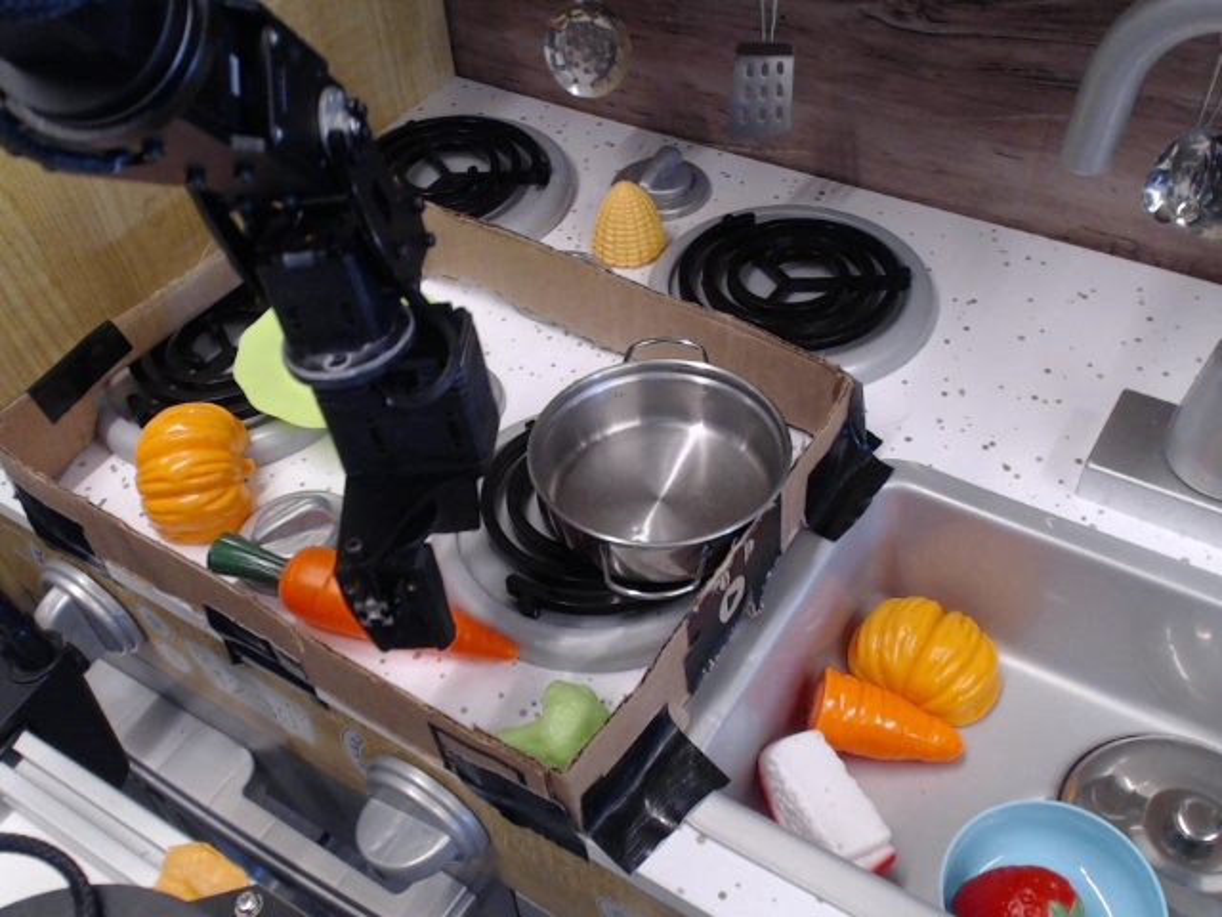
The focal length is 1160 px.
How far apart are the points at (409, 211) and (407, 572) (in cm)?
10.7
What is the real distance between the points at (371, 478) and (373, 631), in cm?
5.2
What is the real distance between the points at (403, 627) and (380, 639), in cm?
0.8
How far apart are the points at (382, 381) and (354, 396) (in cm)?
1.1
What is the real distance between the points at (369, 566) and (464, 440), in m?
0.05
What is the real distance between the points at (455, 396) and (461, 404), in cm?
0.3
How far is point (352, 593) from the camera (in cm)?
36.0
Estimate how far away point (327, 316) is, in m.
0.32
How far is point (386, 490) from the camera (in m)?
0.36
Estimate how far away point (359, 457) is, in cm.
35.6
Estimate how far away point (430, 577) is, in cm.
36.3
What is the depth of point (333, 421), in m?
0.35
